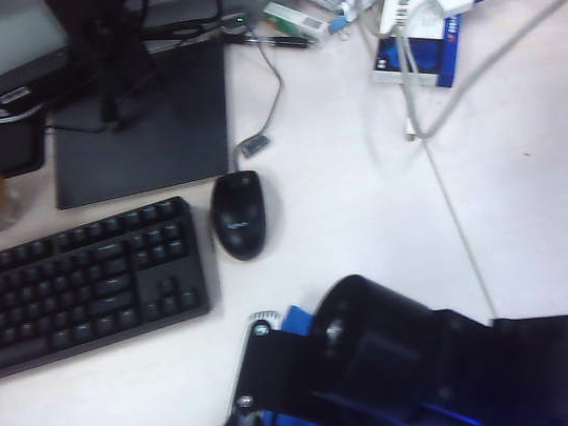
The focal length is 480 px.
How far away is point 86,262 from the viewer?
0.525 metres

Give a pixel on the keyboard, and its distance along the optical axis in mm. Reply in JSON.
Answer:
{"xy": [62, 292], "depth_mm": 520}

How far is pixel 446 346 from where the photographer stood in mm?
207

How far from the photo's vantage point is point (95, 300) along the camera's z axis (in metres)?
0.514

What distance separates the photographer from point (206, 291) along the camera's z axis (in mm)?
511

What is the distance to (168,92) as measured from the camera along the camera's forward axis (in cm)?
65.0

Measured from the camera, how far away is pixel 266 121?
61.5cm

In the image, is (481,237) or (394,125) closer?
(481,237)

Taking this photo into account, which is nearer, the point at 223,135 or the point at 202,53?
the point at 223,135

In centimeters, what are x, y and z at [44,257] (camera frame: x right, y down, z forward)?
(-26.7, 5.0, 53.9)

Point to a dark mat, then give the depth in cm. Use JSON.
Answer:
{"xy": [145, 123], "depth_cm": 63.4}

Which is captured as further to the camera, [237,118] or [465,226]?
[237,118]

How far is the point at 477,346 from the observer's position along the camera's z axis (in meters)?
0.211

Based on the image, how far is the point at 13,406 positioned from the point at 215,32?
0.526 meters

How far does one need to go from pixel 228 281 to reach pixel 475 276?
0.858ft

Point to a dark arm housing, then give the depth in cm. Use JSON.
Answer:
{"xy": [440, 376], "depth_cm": 20.1}

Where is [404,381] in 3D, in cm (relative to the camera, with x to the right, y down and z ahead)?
(5.2, 7.2, 20.2)

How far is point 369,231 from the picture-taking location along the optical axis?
0.525 m

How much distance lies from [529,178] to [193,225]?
37.7cm

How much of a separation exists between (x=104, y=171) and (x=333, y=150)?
290mm
